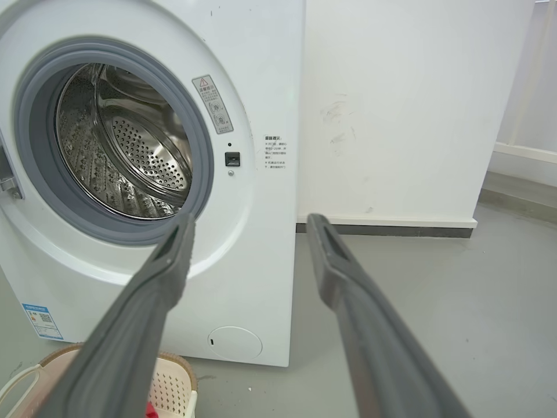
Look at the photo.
[INFO] the small blue label @ (42, 321) camera distance: 60.0cm
[INFO] direct distance the perforated steel drum @ (131, 151)–the grey floor @ (456, 301): 104.2cm
[INFO] estimated depth of the grey floor @ (456, 301): 85.5cm
[INFO] camera range to the spot at pixel (293, 219): 45.1cm
[INFO] Euclidean distance the spot at pixel (531, 86) to the small blue label @ (42, 321): 189.5cm
[INFO] distance camera to the perforated steel drum @ (131, 151): 82.3cm
[INFO] the spot at pixel (114, 270) z-depth: 53.2cm
